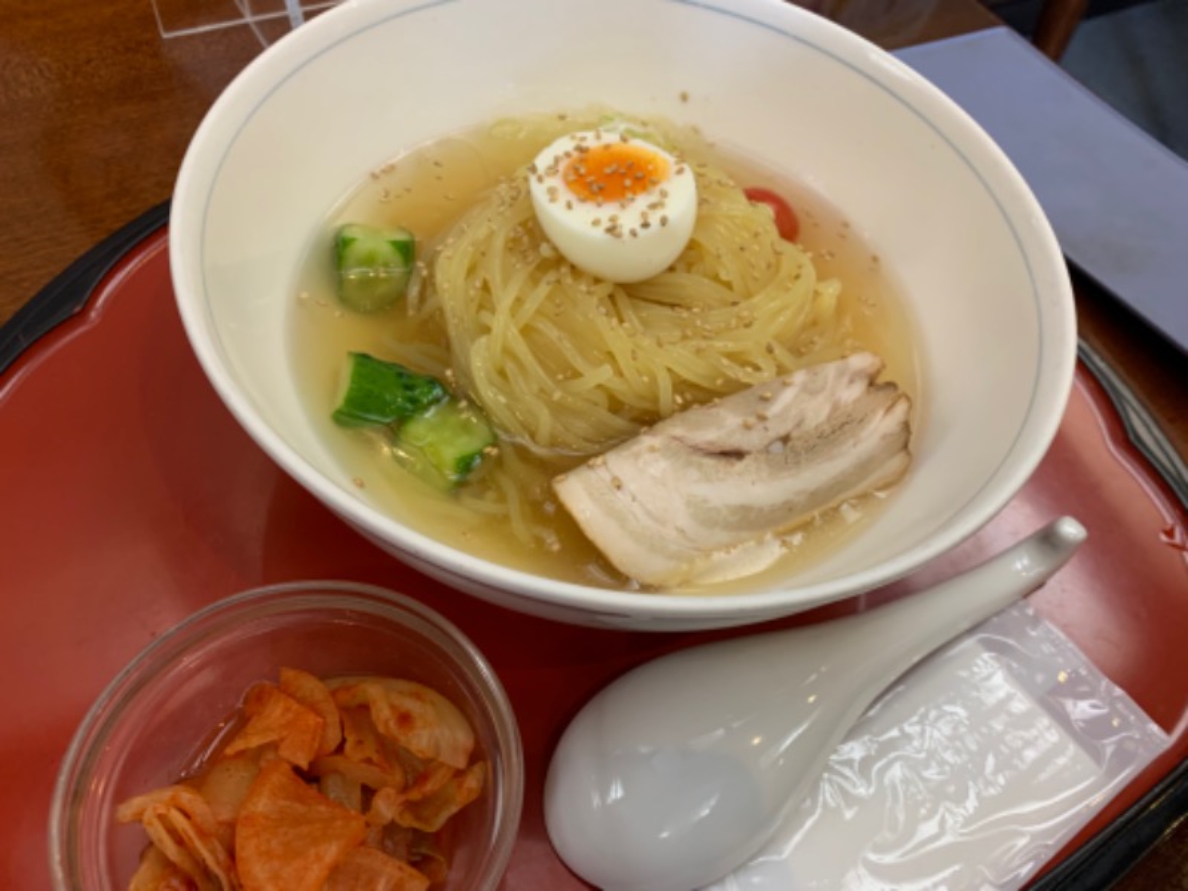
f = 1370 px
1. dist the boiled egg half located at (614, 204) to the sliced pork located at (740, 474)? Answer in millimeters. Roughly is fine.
about 83 mm
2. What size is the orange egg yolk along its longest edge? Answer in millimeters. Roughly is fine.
about 29 mm
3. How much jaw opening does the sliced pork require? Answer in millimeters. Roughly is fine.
about 43 mm
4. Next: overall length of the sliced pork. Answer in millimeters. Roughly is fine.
about 88 mm
